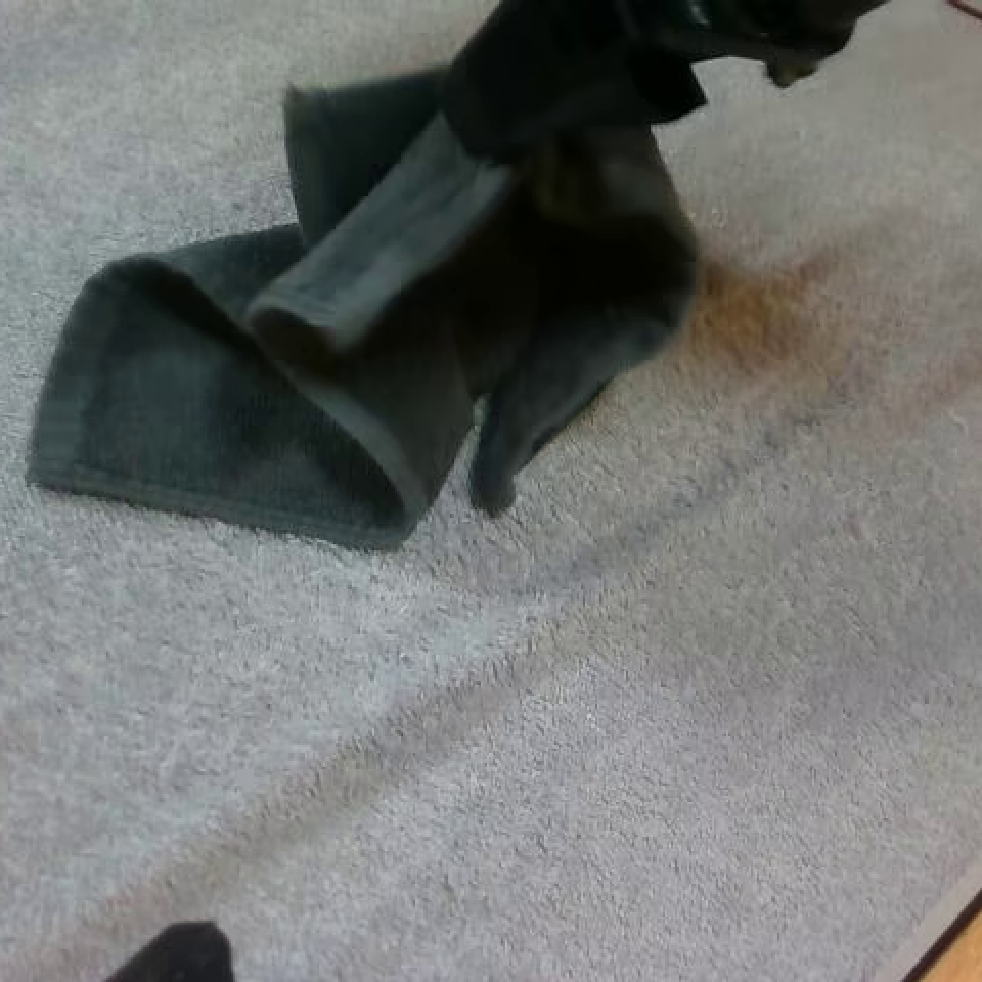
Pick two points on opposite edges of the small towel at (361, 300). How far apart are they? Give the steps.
Physical size ≈ 16.6 cm
Endpoints: (129, 256), (649, 356)
Size in the image = √((649 - 129)² + (356 - 256)²) = 530 px
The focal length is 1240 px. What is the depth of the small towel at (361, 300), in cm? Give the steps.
Depth = focal length × physical size / size in the image = 1240 × 16.6 / 530 = 38.8 cm
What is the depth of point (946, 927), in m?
0.36
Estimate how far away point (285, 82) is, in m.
0.45
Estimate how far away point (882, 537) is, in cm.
42.2
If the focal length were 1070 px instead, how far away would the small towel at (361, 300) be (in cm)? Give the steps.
Depth = focal length × physical size / size in the image = 1070 × 16.6 / 530 = 33.5 cm
